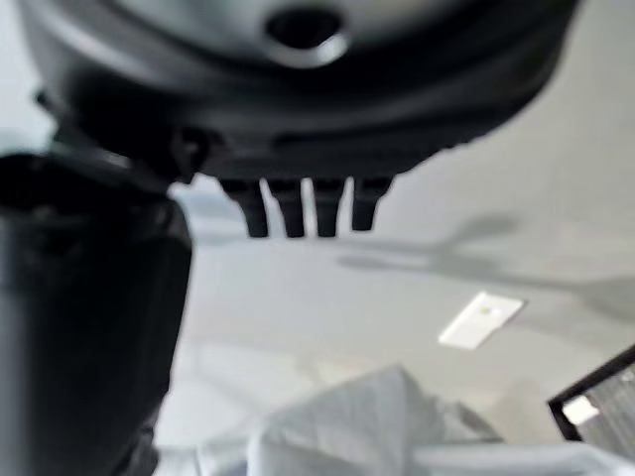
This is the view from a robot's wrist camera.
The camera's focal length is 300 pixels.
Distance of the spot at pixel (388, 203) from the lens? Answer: Its depth is about 16.3 in.
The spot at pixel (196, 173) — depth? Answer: About 2.7 in from the camera.
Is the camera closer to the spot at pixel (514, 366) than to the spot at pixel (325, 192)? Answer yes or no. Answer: No
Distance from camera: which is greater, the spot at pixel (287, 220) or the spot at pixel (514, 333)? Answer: The more distant is the spot at pixel (514, 333).
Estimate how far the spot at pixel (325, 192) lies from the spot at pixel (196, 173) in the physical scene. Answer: roughly 2.3 in
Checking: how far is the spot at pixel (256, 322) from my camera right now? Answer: It's roughly 23.6 in from the lens.
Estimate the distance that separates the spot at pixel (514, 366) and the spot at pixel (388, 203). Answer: My estimate is 19.5 in.
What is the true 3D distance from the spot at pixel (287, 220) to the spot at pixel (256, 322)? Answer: Around 19.4 in, point to point.
